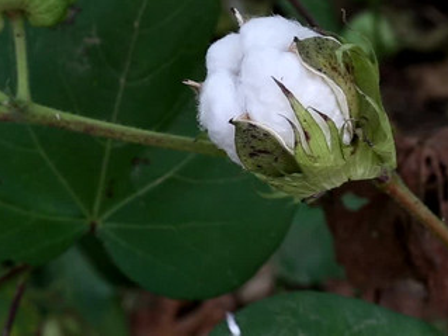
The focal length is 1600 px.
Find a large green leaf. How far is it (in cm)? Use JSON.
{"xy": [99, 175], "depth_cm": 52.8}
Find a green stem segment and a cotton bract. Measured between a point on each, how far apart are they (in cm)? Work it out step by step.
Green stem segment: at (21, 58), depth ~ 45.5 cm
Cotton bract: at (295, 107), depth ~ 40.3 cm
Offset in the image plane ~ 8.0 cm
Depth offset = 45.5 - 40.3 = 5.2 cm
Total distance = sqrt(offset in the image plane**2 + depth offset**2) = sqrt(8.0**2 + 5.2**2) = 9.5 cm
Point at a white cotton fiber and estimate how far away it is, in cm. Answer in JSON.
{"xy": [257, 85], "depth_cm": 40.4}
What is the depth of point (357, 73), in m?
0.420
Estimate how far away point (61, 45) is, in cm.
51.2
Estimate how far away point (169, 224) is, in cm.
52.1
